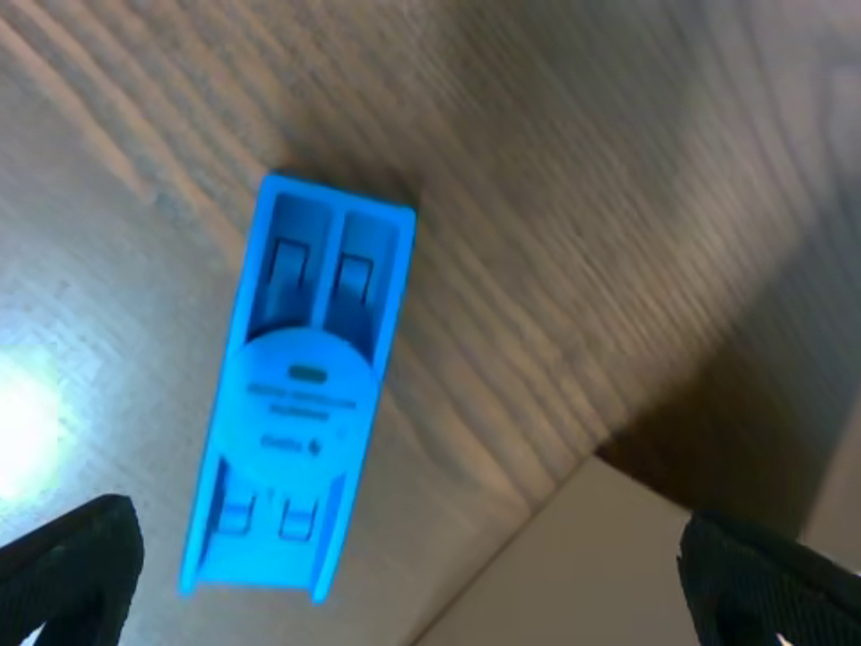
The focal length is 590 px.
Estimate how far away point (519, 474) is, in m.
0.247
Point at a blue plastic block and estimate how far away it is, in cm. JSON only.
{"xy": [332, 239], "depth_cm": 19.2}
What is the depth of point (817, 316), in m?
0.280
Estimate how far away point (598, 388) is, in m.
0.251
